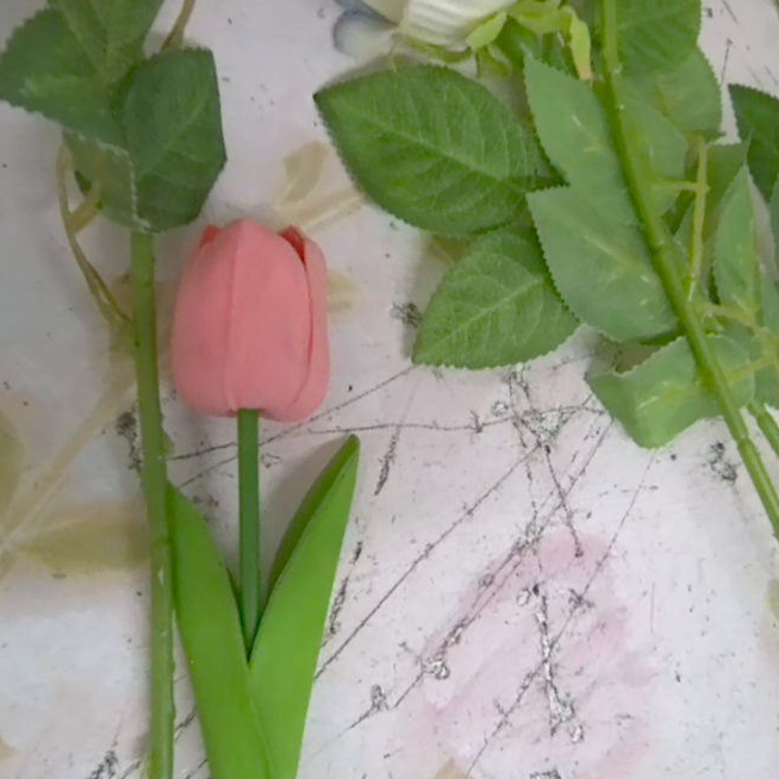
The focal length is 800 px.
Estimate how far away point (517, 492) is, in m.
0.231
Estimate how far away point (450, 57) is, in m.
0.217
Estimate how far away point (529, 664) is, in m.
0.229
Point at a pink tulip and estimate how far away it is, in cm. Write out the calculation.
Location: (250, 324)
Edges: (246, 408), (259, 223)
Span in pixels = sqrt((259 - 246)**2 + (408 - 223)**2) = 185 px
True span ~ 3.9 cm
Depth = focal length * true span / span in pixels = 800 * 3.9 / 185 = 16.9 cm
